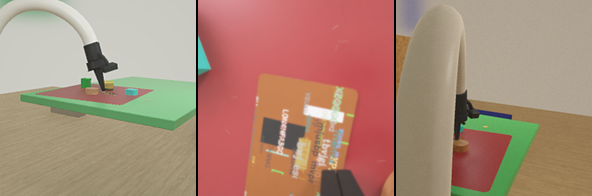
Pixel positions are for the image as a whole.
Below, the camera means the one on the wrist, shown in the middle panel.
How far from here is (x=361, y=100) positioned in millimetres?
97

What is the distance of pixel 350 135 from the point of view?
10.1 centimetres

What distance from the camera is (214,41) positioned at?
117 millimetres

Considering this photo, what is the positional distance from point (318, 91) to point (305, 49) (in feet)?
0.075

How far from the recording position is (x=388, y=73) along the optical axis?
0.303 feet

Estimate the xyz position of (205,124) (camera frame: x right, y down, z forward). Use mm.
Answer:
(-56, 17, 125)

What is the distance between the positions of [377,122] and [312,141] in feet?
0.115

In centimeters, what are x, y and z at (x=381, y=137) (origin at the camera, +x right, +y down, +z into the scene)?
(4.2, 2.0, 9.6)

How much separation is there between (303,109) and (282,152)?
0.027 metres

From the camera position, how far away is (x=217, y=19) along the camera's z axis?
0.377 ft

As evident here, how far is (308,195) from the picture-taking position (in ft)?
0.361

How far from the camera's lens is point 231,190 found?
125 millimetres

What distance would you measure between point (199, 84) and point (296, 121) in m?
0.065

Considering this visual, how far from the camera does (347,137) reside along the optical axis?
100 mm
